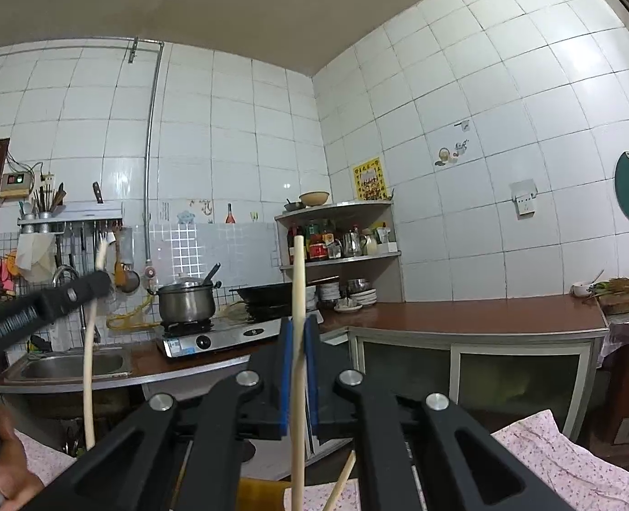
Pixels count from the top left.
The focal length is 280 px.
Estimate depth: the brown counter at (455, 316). approximately 43.3 inches
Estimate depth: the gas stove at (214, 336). approximately 37.3 inches
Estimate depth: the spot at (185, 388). approximately 32.3 inches
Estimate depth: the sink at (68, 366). approximately 27.0 inches
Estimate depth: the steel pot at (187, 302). approximately 39.5 inches
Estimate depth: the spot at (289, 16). approximately 55.1 inches
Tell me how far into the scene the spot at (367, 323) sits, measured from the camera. approximately 49.8 inches
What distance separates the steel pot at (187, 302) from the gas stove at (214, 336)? approximately 7.2 inches
